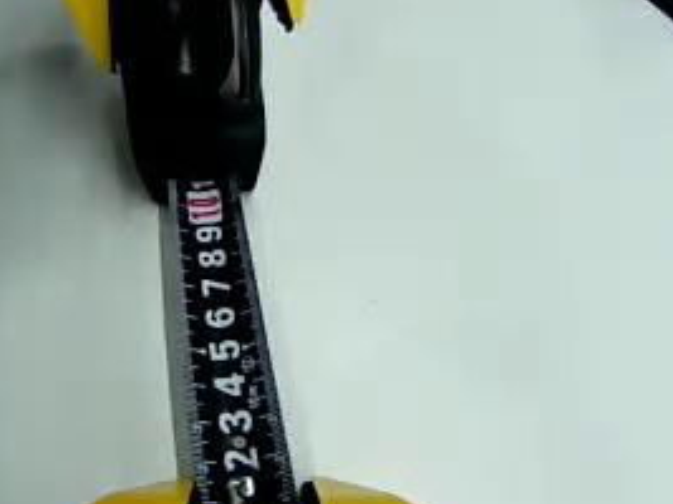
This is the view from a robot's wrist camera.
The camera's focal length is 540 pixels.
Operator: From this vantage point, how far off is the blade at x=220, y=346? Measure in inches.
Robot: About 5.4 in
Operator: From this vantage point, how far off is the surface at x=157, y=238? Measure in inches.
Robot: About 6.6 in
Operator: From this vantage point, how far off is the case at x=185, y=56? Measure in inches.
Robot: About 5.5 in
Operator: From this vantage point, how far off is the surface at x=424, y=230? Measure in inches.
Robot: About 7.3 in
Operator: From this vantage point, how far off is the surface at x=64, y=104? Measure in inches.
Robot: About 8.0 in
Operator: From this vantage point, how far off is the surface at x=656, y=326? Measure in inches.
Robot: About 6.9 in
